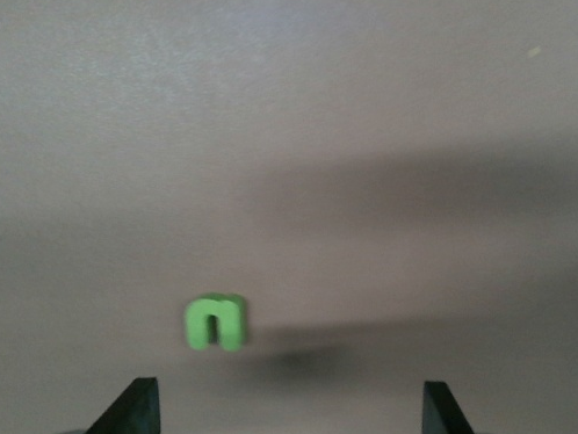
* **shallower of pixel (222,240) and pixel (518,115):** pixel (518,115)
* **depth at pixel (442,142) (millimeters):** 175
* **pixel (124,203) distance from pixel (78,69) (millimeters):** 57
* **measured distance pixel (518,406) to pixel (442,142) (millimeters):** 125
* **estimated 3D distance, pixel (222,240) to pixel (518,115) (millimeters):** 131
